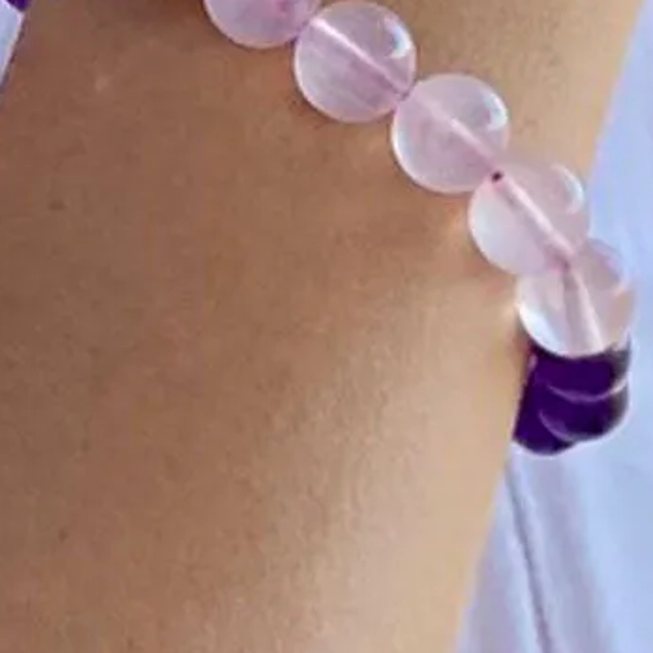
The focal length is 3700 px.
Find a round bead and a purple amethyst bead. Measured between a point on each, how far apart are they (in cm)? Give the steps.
Round bead: pixel (355, 60), depth ≈ 30.6 cm
Purple amethyst bead: pixel (580, 372), depth ≈ 31.9 cm
Offset in the image plane ≈ 3.3 cm
Depth offset = 31.9 - 30.6 = 1.3 cm
Straight-line distance = √(offset in the image plane² + depth offset²) = √(3.3² + 1.3²) = 3.5 cm
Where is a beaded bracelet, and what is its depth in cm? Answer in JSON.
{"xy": [357, 87], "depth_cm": 30.7}
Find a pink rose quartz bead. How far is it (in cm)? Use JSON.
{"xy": [530, 216], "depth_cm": 31.1}
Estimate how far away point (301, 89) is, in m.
0.310
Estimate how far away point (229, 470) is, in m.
0.301
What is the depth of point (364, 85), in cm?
30.6
